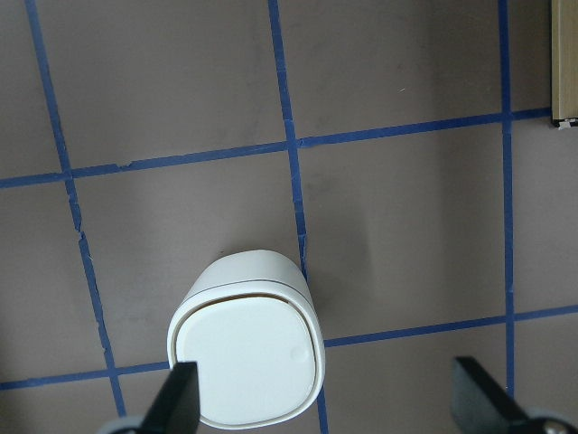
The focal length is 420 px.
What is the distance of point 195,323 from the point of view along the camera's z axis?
34.5 centimetres

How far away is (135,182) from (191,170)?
0.061m

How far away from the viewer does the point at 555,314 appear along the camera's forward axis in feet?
1.671

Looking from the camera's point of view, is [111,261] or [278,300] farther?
[111,261]

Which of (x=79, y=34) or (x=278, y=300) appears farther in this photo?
(x=79, y=34)

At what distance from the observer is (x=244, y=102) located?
17.45 inches

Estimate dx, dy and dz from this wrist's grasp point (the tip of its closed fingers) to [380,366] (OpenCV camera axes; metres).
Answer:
(0.095, 0.127, 0.353)

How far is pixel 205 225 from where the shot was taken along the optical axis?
0.468 m

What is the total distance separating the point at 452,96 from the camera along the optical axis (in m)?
0.452

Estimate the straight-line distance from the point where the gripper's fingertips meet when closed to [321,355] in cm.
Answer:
21.3

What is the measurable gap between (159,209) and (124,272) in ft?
0.280

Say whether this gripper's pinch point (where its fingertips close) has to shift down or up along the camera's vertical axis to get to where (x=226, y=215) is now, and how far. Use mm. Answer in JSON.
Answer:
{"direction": "up", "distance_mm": 59}

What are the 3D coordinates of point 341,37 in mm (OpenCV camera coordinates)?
(49, -184, 434)

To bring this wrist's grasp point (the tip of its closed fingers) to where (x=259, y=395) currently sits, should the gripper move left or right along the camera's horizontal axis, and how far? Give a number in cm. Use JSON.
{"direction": "left", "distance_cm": 4.1}

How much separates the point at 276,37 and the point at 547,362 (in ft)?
1.664

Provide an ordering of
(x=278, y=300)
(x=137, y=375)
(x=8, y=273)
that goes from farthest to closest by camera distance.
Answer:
(x=137, y=375), (x=8, y=273), (x=278, y=300)

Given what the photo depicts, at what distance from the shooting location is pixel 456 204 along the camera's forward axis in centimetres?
47.6

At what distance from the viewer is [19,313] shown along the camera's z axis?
0.476 metres

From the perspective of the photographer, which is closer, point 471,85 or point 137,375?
point 471,85

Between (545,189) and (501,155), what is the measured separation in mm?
67

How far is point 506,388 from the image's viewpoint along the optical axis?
20.72 inches

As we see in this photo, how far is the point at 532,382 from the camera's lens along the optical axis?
1.726 ft

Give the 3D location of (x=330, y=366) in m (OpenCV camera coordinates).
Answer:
(0.045, 0.186, 0.509)

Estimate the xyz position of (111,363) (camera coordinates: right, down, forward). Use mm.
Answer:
(-218, 178, 497)

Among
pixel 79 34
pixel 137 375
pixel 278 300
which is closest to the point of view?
pixel 278 300

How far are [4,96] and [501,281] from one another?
0.586 metres

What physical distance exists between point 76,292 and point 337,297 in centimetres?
30.0
